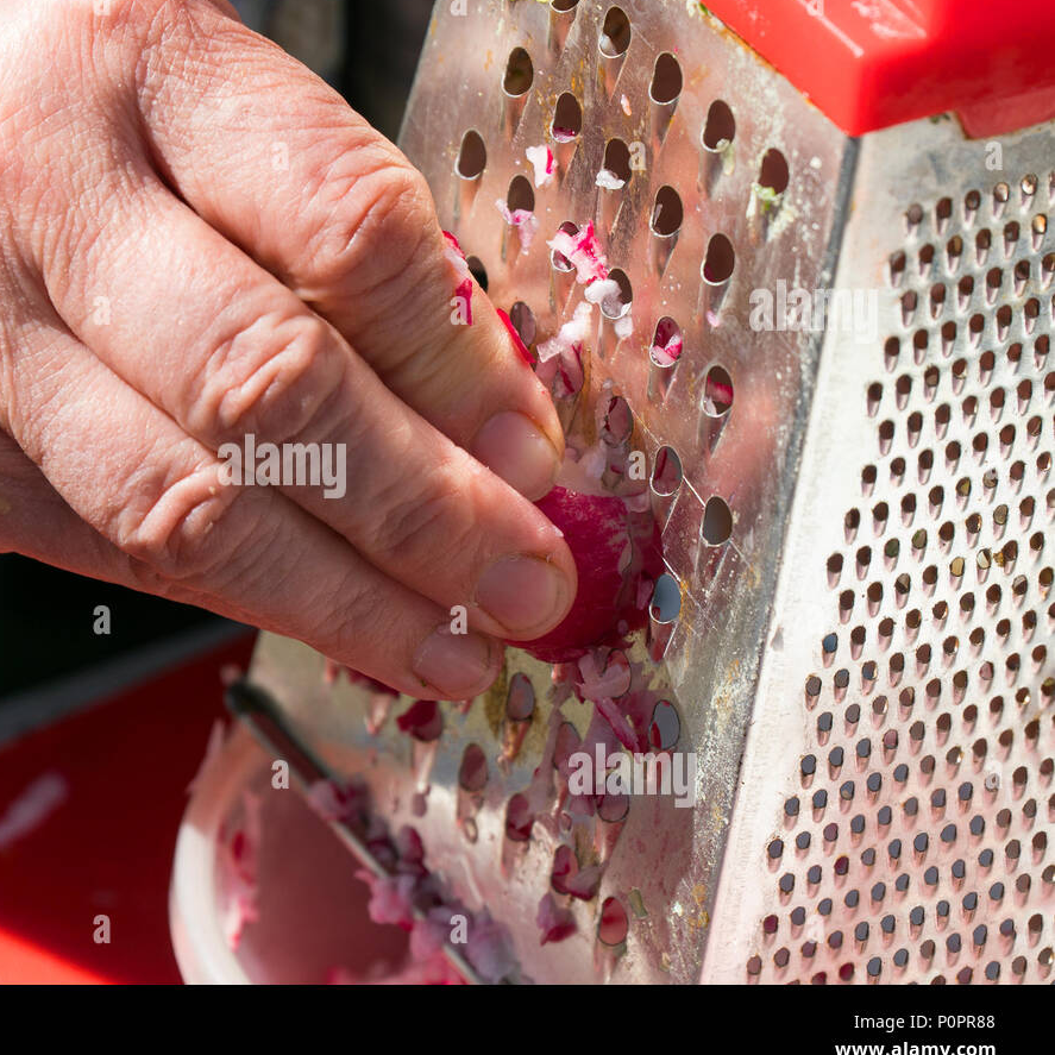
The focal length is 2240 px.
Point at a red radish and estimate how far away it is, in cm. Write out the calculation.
Pixel: (597, 572)
Opposite edges: (579, 657), (610, 495)
Span in the image = sqrt((610 - 579)^2 + (657 - 495)^2) = 165 px
Physical span: about 2.3 cm
Depth = focal length * physical span / span in the image = 2240 * 2.3 / 165 = 31.2 cm
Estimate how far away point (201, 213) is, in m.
0.30
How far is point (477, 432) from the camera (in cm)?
31.4
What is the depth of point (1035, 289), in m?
0.29
